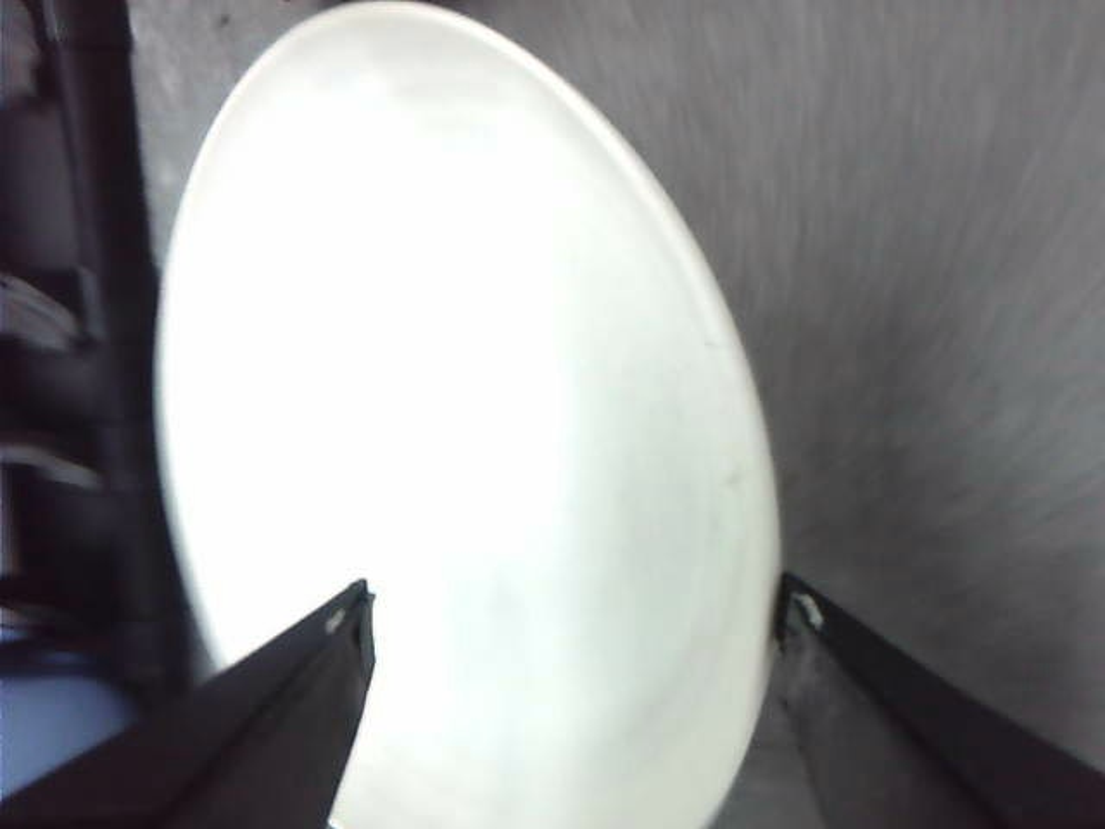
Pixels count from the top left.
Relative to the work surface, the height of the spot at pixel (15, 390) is 40 mm.
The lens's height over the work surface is 146 mm.
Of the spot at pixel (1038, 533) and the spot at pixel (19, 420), the spot at pixel (19, 420) is higher.
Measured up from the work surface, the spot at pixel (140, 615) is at 22 mm.
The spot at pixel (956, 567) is 0 mm above the work surface.
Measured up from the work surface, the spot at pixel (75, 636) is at 29 mm.
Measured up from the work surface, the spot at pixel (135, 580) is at 22 mm.
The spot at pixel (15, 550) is 27 mm above the work surface.
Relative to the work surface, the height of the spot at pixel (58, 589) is 26 mm.
